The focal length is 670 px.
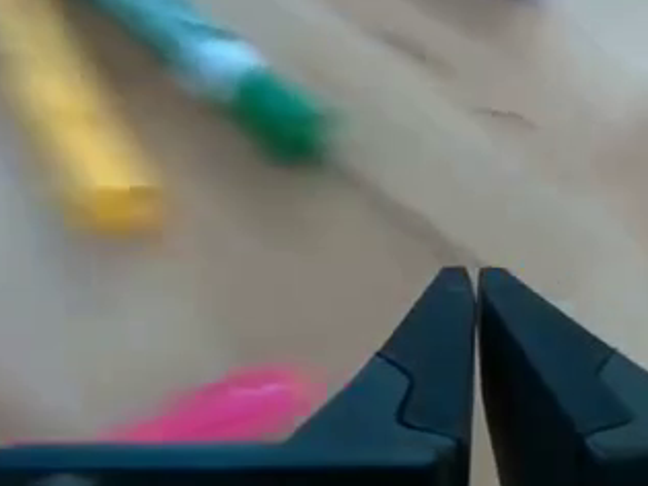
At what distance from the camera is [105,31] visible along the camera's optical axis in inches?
7.92

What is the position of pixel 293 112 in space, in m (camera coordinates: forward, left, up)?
(0.175, 0.008, 0.034)

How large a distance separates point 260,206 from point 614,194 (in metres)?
0.097

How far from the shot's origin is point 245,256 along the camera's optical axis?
183mm

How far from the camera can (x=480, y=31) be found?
0.190 metres

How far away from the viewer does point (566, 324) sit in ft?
0.266

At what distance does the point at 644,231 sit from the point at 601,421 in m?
0.129

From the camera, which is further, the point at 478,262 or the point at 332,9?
the point at 332,9

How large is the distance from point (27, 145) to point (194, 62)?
5.4 centimetres

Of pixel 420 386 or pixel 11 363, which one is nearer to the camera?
pixel 420 386

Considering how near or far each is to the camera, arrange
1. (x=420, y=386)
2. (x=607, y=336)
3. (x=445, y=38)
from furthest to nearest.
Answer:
(x=445, y=38), (x=607, y=336), (x=420, y=386)

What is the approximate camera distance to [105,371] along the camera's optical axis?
0.180 m

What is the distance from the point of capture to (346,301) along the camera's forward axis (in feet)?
0.581

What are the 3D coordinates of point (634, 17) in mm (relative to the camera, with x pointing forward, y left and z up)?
(186, -93, 68)

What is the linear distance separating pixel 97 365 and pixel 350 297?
0.065 m

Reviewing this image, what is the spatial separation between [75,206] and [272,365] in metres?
0.063

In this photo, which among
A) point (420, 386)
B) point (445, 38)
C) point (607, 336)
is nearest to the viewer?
point (420, 386)

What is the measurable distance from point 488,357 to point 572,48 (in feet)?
0.425

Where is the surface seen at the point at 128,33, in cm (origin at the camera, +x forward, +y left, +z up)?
(20.0, 5.6, 6.1)

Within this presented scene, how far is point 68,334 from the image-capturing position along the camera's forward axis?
183 millimetres

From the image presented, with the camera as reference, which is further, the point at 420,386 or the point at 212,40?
the point at 212,40

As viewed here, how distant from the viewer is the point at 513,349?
8.1 cm

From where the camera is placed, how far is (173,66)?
0.196m
